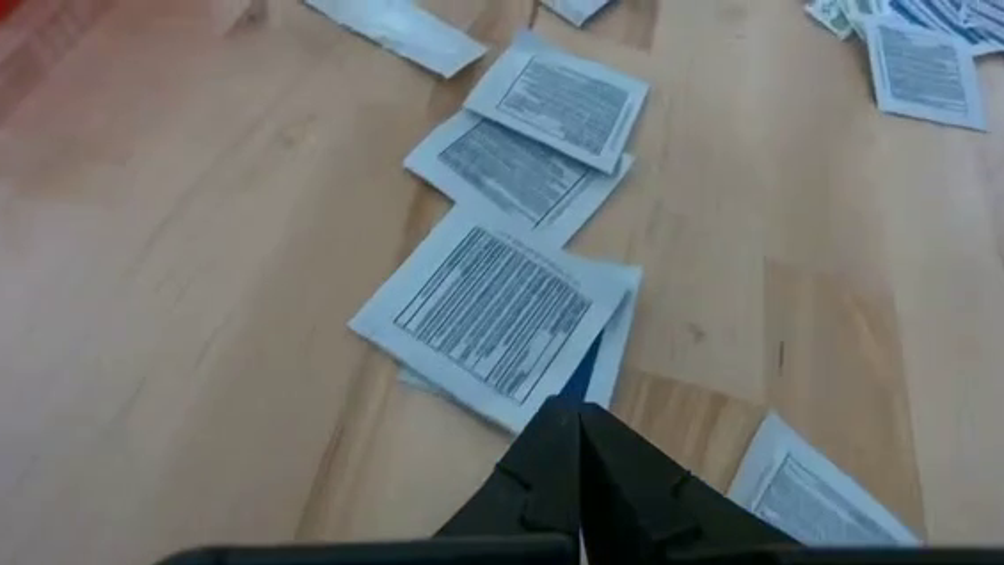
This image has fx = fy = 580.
teleop here, will the square printed packet fit between the pads at 80 mm open? True or false?
Answer: True.
